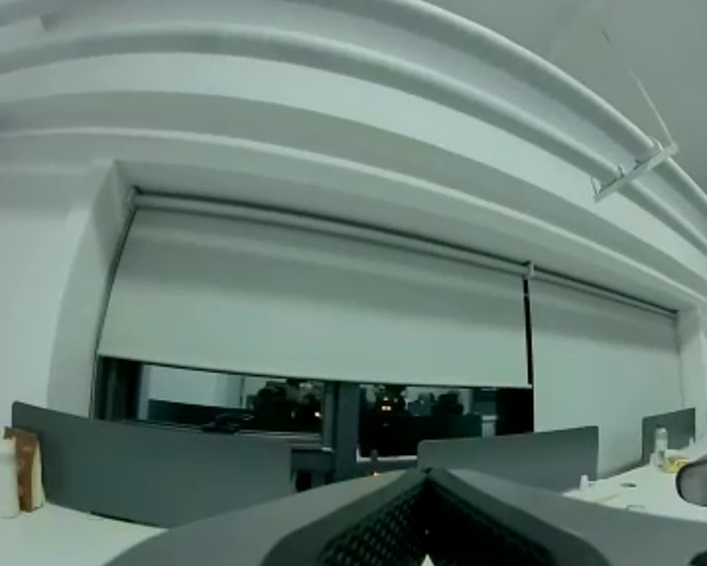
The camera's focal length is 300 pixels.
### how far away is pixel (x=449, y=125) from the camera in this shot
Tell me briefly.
Somewhere near 111.1 cm.

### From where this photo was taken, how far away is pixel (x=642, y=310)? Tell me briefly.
Roughly 146.9 cm.

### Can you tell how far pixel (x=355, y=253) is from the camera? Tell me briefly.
Approximately 119.8 cm.

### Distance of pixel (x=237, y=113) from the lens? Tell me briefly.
Maybe 99.8 cm.

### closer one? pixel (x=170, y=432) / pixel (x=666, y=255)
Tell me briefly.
It's pixel (x=170, y=432).

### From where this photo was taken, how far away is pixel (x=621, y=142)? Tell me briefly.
About 77.5 cm.

